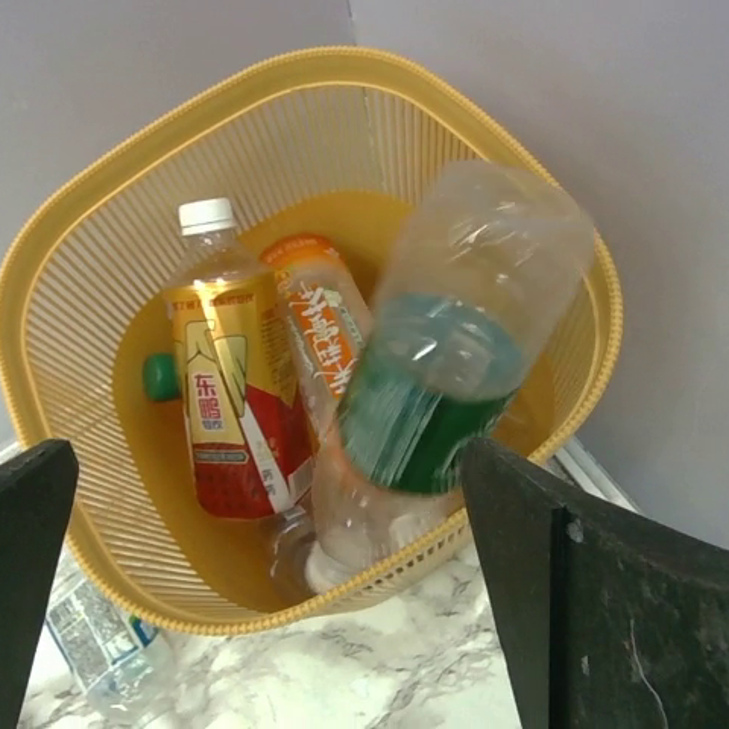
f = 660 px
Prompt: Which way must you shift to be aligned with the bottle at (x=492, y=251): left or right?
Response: Right.

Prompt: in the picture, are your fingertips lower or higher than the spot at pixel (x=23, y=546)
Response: Higher.

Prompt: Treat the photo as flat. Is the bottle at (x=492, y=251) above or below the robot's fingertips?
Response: Above.

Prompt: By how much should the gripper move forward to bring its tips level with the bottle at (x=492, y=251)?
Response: Approximately 11.7 centimetres.

